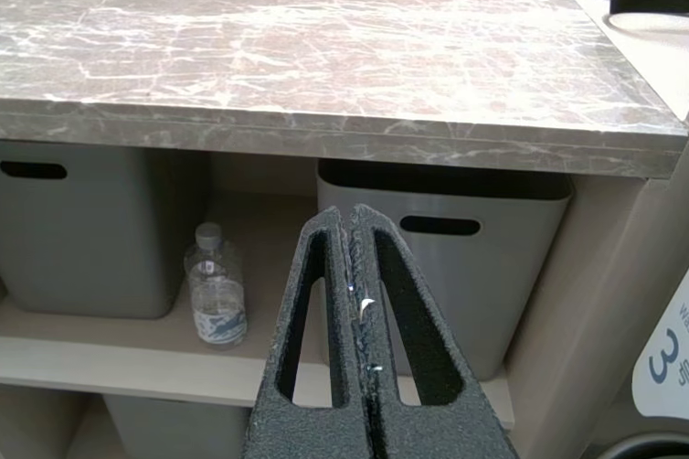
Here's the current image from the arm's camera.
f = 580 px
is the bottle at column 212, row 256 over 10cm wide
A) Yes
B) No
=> B
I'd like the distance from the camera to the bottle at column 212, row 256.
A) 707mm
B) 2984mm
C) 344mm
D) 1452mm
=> A
